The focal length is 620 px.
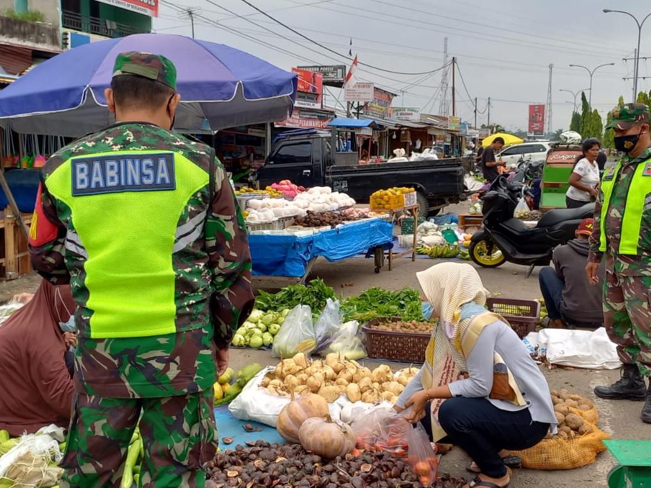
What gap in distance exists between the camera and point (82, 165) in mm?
2131

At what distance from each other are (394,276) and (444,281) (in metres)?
6.33

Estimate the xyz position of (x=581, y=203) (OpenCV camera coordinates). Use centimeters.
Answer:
(427, -68, 1040)

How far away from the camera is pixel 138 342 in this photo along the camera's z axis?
2.12 metres

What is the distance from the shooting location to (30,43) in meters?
12.9

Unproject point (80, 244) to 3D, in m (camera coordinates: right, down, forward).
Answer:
(-0.85, 0.00, 2.16)

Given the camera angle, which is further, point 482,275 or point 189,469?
point 482,275

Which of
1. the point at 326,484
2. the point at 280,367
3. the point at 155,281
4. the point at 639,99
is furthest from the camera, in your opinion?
the point at 639,99

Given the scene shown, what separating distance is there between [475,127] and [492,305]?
73.7 meters

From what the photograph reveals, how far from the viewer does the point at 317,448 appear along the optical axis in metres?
3.63

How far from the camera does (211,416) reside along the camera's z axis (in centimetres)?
235

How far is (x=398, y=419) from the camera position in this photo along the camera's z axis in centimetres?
373

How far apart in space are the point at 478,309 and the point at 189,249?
5.84 ft

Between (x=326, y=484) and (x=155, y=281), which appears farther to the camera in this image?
(x=326, y=484)

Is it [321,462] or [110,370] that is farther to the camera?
[321,462]

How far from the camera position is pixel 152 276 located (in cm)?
211

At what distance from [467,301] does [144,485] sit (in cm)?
192

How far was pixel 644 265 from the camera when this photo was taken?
4478 mm

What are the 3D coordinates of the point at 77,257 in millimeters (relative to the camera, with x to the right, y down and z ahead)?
(-871, 47, 2202)

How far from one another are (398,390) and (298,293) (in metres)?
2.77

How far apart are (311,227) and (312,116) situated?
1608 centimetres

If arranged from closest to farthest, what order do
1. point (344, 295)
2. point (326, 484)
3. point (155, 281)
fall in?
point (155, 281)
point (326, 484)
point (344, 295)

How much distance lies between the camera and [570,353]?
556 cm
